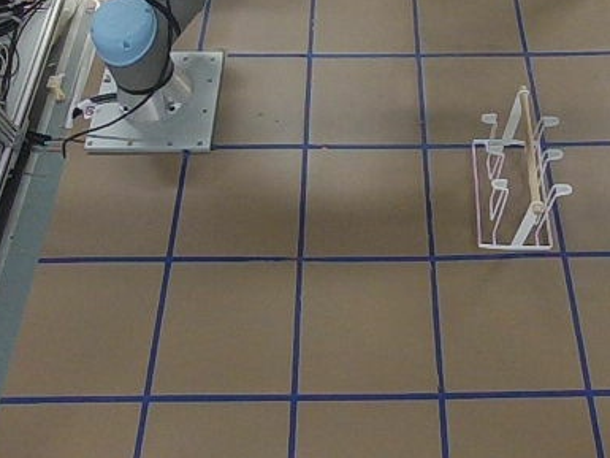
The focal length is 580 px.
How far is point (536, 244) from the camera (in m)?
1.066
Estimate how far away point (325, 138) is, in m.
1.190
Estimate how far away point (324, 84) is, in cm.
126.1
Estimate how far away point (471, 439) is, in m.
0.913
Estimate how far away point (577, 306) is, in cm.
101.4
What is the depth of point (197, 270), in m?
1.054
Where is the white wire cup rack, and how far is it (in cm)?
(515, 195), 111.8 cm
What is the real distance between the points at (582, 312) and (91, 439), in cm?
82.8
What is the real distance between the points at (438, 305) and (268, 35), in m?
0.718
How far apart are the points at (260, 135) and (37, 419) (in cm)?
62.1
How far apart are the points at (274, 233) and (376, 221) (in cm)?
19.1
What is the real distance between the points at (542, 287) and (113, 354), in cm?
74.5
